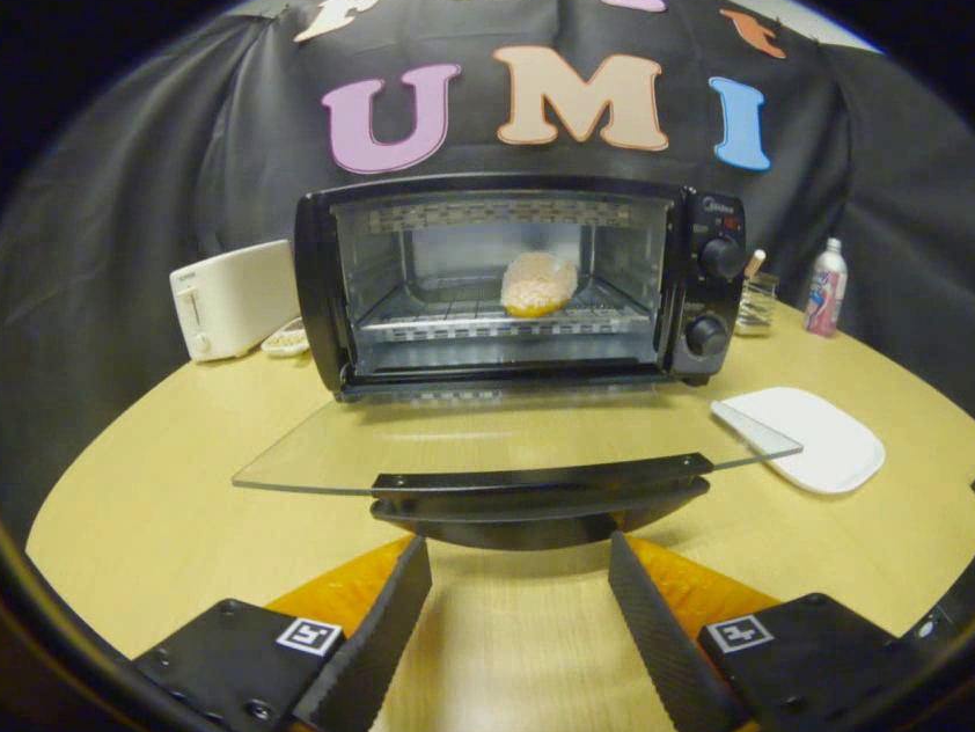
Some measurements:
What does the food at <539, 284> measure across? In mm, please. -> approximately 58 mm
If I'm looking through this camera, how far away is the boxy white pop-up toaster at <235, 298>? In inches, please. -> approximately 14.8 in
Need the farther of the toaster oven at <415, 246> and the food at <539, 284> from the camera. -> the toaster oven
